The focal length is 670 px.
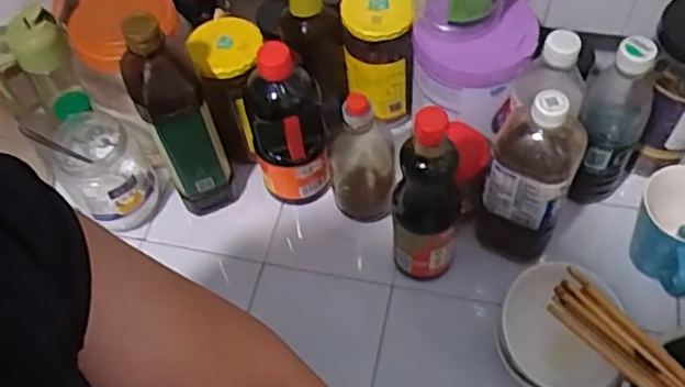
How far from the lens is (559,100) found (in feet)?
1.914

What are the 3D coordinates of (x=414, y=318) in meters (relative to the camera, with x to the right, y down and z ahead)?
(0.079, 0.138, 0.738)

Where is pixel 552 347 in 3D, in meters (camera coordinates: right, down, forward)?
(0.204, 0.149, 0.647)

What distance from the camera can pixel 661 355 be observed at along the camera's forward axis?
23.12 inches

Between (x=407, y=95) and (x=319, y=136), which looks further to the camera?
(x=407, y=95)

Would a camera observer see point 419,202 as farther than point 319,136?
No

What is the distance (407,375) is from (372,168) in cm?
23.5

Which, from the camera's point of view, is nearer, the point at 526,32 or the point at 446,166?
the point at 446,166

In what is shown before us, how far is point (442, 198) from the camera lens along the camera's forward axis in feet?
2.023

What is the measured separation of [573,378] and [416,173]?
250 millimetres

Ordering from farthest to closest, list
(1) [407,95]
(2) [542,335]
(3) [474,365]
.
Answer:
(1) [407,95] > (3) [474,365] > (2) [542,335]

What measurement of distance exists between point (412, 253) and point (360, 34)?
9.76 inches

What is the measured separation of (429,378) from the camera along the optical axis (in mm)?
722

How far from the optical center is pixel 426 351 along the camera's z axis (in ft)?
2.394

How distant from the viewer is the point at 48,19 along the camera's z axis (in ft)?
2.481

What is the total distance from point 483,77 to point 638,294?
1.037 feet

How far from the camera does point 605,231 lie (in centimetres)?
77.9

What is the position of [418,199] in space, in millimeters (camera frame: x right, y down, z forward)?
(72, 6, 628)

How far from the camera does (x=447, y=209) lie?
62.7 centimetres

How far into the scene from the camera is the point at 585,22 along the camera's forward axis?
74.4cm

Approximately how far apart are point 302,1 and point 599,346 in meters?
0.450

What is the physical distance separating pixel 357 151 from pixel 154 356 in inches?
18.51

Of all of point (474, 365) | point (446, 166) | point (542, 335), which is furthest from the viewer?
point (474, 365)
